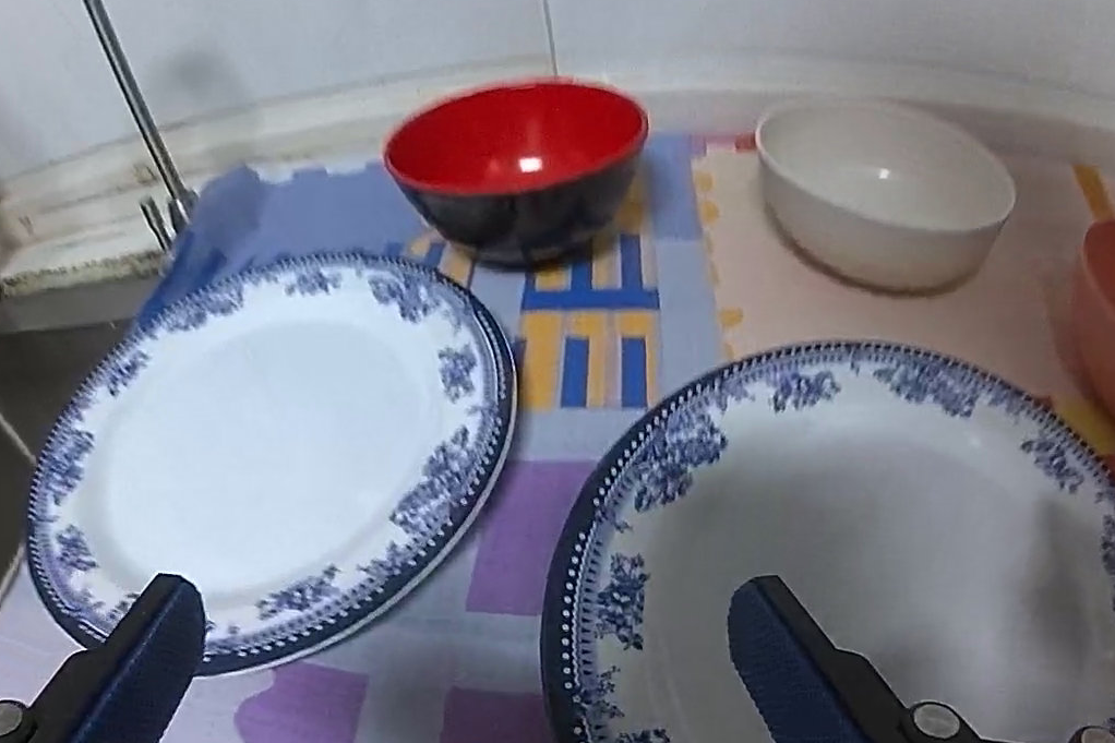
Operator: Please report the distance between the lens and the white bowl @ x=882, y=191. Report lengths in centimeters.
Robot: Approximately 28.2 cm.
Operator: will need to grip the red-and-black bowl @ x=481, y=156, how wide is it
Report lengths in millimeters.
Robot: Approximately 95 mm.
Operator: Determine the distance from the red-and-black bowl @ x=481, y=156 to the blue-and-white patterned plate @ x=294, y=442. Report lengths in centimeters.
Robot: Approximately 17.3 cm.
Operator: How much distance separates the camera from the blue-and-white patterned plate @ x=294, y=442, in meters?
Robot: Approximately 0.253 m.
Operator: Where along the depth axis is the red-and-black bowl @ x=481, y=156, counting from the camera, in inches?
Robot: Approximately 12.8 in.
